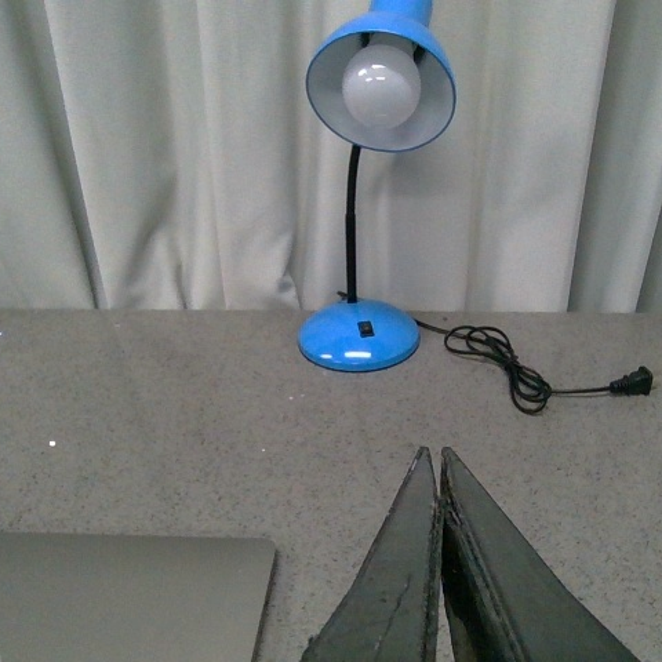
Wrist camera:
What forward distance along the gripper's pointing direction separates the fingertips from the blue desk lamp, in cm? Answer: 36.0 cm.
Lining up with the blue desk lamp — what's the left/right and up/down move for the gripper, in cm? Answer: Shift 0.7 cm to the left and 3.5 cm up.
